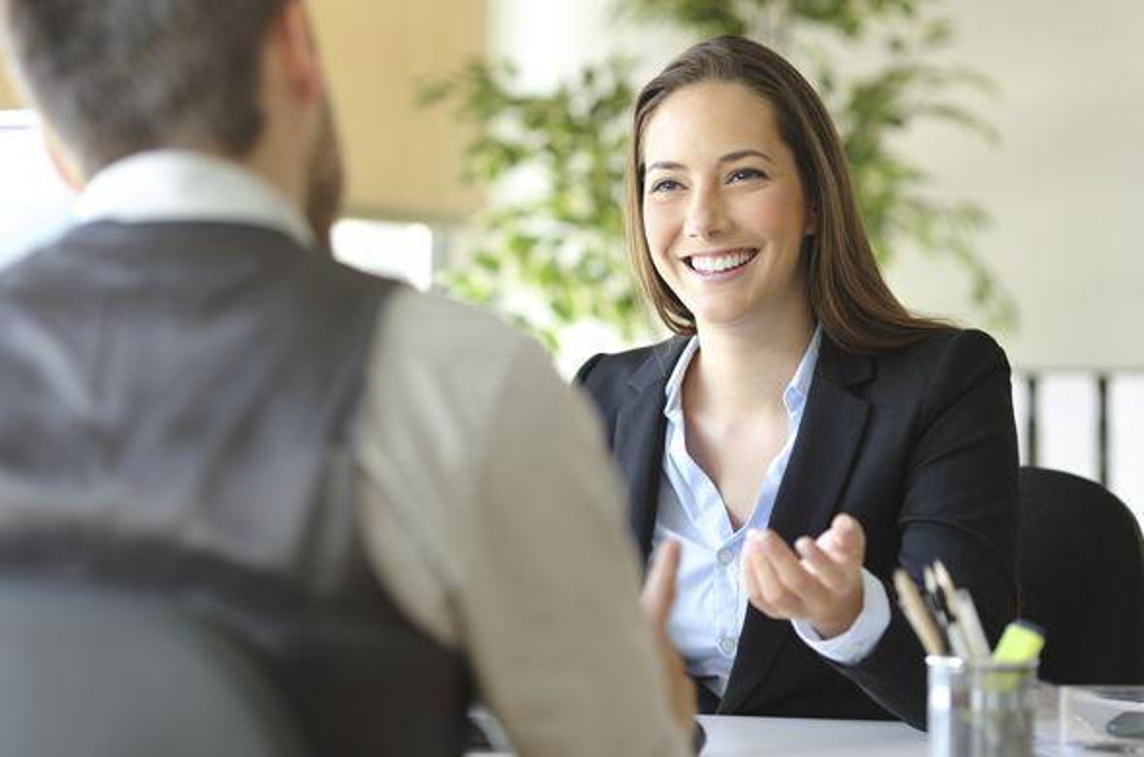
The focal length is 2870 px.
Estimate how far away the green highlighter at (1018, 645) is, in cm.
155.6
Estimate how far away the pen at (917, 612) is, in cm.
157.0
